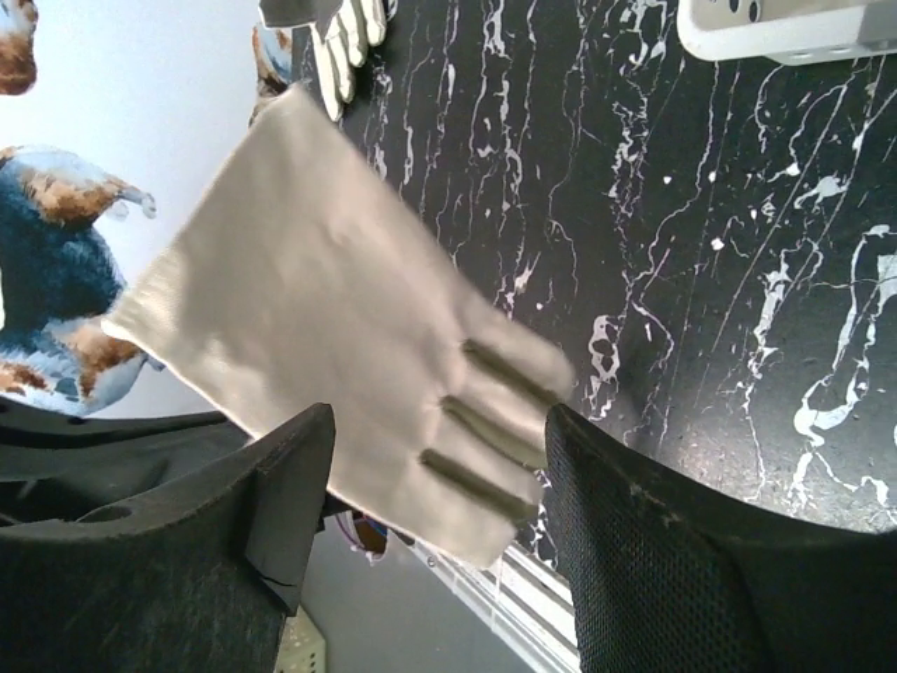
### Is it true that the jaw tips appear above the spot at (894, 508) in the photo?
yes

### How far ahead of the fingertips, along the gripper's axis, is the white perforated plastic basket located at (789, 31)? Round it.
approx. 0.12 metres

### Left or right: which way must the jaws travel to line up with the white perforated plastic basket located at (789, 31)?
right

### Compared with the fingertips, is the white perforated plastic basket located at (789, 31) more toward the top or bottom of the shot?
top

